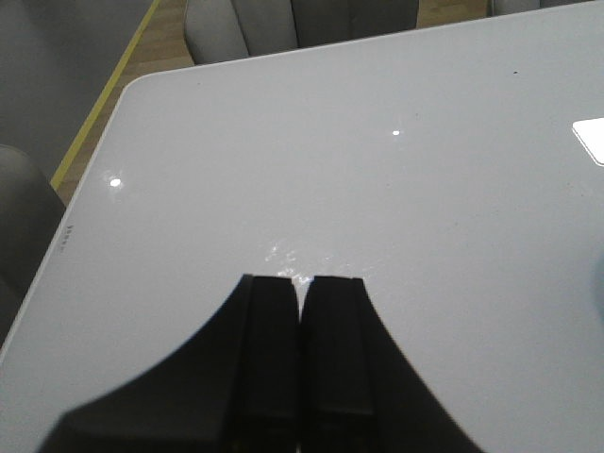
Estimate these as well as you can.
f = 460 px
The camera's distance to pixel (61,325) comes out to 0.483 m.
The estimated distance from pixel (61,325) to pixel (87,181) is 0.237 m.
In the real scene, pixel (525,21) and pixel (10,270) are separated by 0.908 m, point to point.
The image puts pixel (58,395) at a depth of 0.426 m.
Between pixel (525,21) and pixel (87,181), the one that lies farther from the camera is pixel (525,21).
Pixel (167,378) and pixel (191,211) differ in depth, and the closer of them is pixel (167,378).
